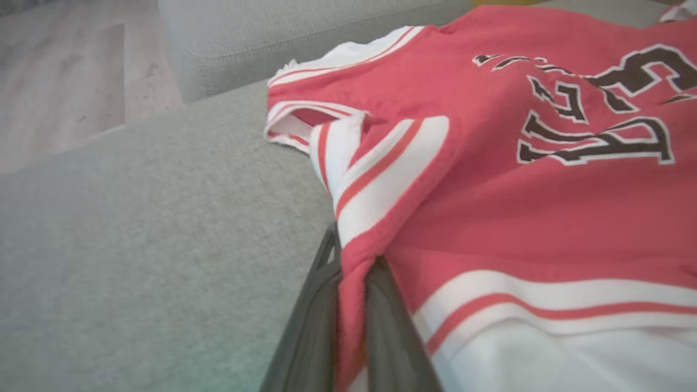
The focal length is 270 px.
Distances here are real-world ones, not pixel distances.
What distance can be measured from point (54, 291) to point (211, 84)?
1.125 ft

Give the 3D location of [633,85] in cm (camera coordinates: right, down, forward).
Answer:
(18.8, -8.0, 16.4)

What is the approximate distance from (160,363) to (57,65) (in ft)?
6.165

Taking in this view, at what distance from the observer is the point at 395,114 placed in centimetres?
15.8

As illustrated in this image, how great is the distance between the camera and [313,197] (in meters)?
0.133

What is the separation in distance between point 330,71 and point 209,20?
1.109 feet

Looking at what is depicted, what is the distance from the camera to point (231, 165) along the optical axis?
0.505 feet

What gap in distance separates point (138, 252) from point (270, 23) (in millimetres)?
390

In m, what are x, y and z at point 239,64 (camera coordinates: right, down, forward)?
(-0.151, -0.200, 0.366)

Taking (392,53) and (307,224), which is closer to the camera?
(307,224)

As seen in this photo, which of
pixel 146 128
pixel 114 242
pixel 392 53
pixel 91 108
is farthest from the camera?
pixel 91 108

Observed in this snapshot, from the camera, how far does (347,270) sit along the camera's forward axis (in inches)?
3.07

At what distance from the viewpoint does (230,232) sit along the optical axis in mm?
124

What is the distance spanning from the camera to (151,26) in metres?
1.401

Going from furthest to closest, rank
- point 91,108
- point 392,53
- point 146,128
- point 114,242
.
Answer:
1. point 91,108
2. point 392,53
3. point 146,128
4. point 114,242

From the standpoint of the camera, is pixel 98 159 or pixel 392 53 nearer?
pixel 98 159

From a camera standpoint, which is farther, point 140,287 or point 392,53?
point 392,53

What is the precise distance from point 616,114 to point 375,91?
0.145 m

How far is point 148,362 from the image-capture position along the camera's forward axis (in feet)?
0.303

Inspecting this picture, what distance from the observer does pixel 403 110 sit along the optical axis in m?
0.159

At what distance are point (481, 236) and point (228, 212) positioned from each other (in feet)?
0.377

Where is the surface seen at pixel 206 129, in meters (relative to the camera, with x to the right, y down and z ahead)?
(-0.100, -0.055, 0.185)

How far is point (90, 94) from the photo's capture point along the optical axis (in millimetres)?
981
